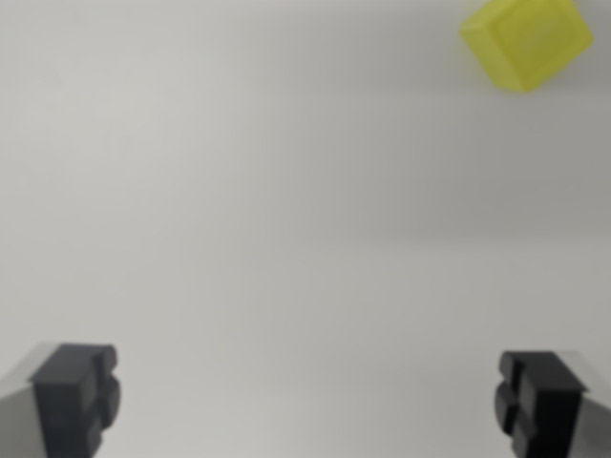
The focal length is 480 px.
1. Give a pixel on the yellow cube, and its distance along the optical axis in meters.
(527, 40), 0.312 metres
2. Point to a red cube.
This photo doesn't show any red cube.
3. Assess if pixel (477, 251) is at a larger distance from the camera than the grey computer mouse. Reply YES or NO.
I can't spot any grey computer mouse.
4. In the actual world, pixel (275, 168) is how far from pixel (400, 27)?
~0.141 metres.
